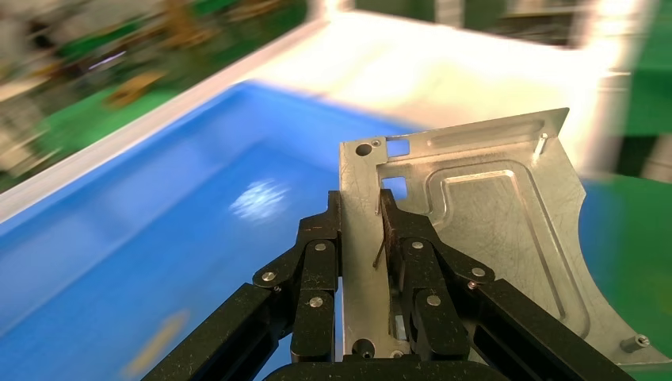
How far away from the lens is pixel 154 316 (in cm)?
31.2

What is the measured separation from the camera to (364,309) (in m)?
0.139

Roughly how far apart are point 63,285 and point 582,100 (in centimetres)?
63.5

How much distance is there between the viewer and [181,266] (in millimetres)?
348

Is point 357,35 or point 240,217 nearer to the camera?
point 240,217

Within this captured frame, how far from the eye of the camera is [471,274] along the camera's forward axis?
107 mm

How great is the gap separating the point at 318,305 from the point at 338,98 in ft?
1.511

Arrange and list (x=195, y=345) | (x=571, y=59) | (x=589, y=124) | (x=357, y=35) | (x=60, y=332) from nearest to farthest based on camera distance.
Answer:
(x=195, y=345) → (x=60, y=332) → (x=589, y=124) → (x=571, y=59) → (x=357, y=35)

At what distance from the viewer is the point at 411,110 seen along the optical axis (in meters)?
0.483

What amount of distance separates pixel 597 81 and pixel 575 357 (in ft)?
1.678

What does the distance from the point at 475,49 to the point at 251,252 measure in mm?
480

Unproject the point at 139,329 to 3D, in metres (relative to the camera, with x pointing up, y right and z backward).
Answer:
(-0.120, -0.176, -0.306)

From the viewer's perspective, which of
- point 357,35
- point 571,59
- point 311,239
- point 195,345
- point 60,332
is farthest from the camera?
point 357,35

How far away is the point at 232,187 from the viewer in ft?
1.379

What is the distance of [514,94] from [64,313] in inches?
23.20

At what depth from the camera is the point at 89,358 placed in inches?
11.50

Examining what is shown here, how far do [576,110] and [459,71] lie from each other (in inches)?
6.87

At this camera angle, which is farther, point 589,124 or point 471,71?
point 471,71

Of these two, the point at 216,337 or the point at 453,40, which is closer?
the point at 216,337

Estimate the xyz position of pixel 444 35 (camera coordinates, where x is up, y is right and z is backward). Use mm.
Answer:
(280, 190, -604)

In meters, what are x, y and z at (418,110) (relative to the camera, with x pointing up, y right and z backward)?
(0.117, 0.114, -0.482)

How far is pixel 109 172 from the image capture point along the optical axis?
0.348 meters

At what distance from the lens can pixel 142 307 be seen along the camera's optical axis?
321 mm
